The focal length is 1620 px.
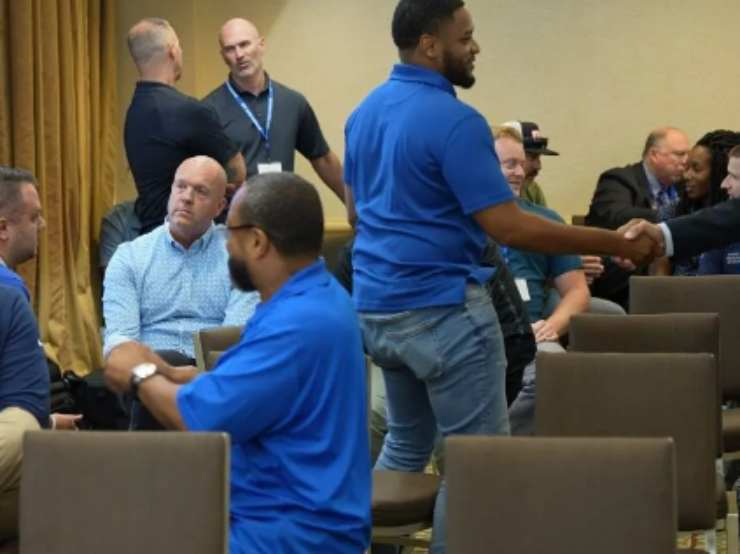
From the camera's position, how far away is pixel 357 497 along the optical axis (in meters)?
3.06

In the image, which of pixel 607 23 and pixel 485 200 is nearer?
pixel 485 200

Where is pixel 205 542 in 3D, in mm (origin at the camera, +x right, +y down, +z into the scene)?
(-298, 482, 2928)

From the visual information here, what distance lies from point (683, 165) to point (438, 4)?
4.32 meters

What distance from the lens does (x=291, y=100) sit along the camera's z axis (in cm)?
721

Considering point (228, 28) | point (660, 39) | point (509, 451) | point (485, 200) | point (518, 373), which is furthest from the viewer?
point (660, 39)

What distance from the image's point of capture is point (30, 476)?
2989mm

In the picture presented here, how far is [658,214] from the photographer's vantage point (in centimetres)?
788

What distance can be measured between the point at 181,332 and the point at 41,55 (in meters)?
2.71

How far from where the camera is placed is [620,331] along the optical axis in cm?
467

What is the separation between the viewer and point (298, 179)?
10.1 feet

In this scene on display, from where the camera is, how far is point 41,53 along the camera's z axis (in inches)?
296

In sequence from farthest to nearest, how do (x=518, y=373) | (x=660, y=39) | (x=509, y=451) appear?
(x=660, y=39) → (x=518, y=373) → (x=509, y=451)

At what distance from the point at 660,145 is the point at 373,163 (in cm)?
425

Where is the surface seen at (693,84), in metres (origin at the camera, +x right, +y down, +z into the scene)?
(1.74, -1.03, 8.82)

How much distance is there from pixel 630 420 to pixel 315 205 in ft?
3.81

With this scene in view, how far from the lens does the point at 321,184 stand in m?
9.07

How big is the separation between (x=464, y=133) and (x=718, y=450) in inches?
39.6

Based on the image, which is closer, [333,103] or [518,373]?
[518,373]

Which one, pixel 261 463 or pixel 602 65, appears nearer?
pixel 261 463

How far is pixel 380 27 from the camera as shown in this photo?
354 inches

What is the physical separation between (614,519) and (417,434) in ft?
4.98

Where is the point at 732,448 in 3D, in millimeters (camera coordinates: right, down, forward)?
(1138, 540, 5158)
